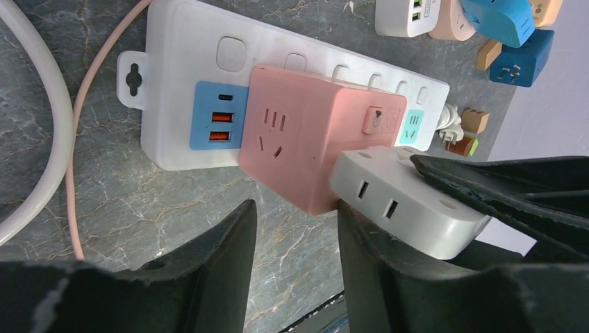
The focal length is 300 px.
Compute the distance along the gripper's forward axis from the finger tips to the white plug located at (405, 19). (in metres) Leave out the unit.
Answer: 0.154
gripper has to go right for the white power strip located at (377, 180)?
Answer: Yes.
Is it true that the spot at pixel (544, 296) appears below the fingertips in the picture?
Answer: Yes.
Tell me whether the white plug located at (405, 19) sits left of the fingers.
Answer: No.
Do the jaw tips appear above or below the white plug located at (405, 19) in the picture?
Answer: Below.
